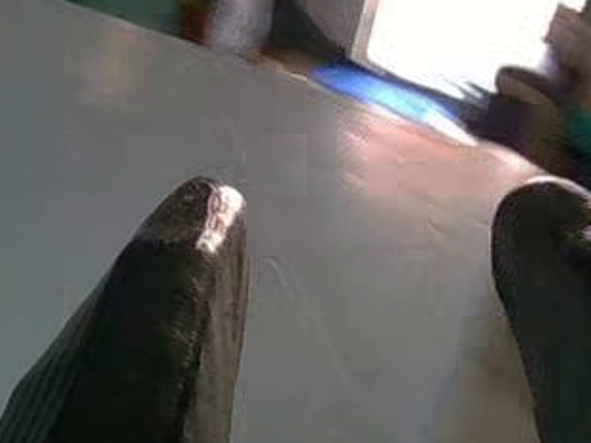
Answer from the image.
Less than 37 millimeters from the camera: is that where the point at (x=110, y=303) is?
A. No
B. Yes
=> A.
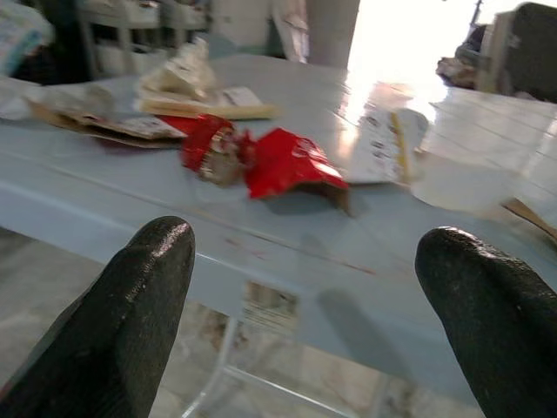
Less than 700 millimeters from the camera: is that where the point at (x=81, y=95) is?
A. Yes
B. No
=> A.
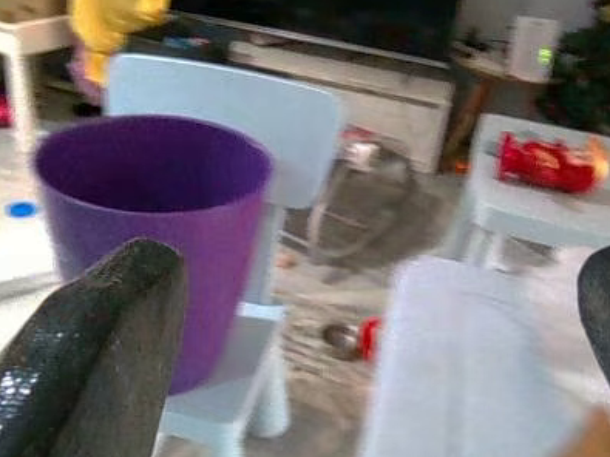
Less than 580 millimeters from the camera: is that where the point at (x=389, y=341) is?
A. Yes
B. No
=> A.
